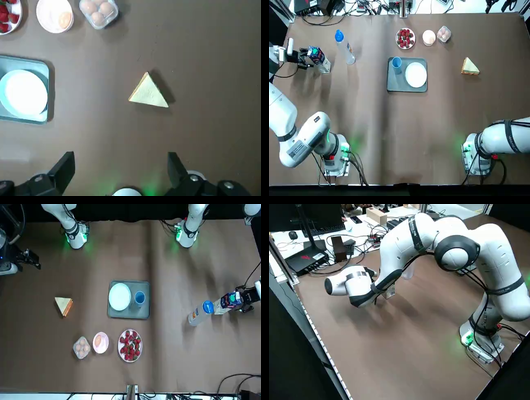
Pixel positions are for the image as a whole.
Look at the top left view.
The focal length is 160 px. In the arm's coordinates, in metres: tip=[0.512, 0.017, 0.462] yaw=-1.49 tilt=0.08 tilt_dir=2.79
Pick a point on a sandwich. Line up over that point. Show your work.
Sandwich: pixel (148, 93)
Where the gripper would land: (132, 92)
Gap right in the image ≈ 0.056 m
Gap up in the image ≈ -0.003 m
Image right, in the arm's axes = (cos(yaw), sin(yaw)) = (cos(-1.49), sin(-1.49)) = (0.081, -0.997)
Image up, in the arm's axes = (-sin(yaw), cos(yaw)) = (0.997, 0.081)
Move = gap right × image right + gap up × image up = 0.056 × (0.081, -0.997) + (-0.003) × (0.997, 0.081) = (0.002, -0.056) m
New position = tip + move = (0.512, 0.017) + (0.002, -0.056) = (0.514, -0.039) m
Length of the move = √(0.002² + (-0.056)²) = 0.056 m
Already lined up (within 0.02 m)? 0.056 ≥ 0.02, so no
